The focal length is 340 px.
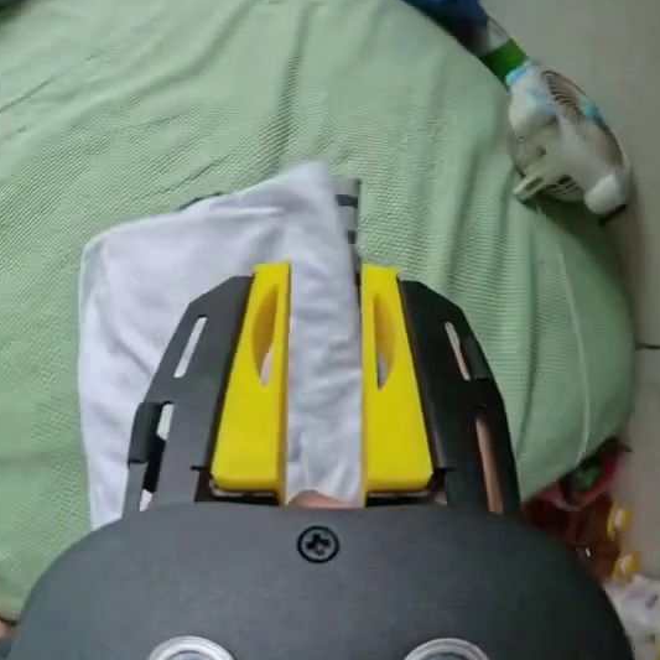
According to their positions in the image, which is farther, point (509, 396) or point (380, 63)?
point (380, 63)

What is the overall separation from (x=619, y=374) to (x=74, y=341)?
2.628 feet

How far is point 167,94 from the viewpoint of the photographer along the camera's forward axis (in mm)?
402

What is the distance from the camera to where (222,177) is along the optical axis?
392mm

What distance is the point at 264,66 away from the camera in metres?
0.451

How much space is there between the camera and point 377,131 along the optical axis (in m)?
0.463

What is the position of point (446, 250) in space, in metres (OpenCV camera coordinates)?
(0.153, -0.101, 0.428)

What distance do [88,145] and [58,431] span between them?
1.213 ft

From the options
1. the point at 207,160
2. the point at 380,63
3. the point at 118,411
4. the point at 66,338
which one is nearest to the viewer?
the point at 118,411

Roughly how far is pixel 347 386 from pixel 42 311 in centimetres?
35.0

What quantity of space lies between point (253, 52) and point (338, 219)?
42.4 cm

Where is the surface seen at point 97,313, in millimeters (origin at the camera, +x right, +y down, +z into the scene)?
(-217, -9, 280)

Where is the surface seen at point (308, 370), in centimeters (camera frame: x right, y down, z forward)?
(-1.8, 3.5, 29.7)

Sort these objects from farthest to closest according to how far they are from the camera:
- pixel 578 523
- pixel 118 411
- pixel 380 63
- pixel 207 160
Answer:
pixel 578 523
pixel 380 63
pixel 207 160
pixel 118 411

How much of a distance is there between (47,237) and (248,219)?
284 mm

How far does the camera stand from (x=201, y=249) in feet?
0.918

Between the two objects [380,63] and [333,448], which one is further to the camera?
[380,63]

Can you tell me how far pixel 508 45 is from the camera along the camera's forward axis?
591 millimetres

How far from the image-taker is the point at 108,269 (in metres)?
0.289

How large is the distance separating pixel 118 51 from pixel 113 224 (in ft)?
1.261

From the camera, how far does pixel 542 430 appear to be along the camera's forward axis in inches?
16.66

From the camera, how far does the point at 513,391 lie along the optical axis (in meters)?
0.415
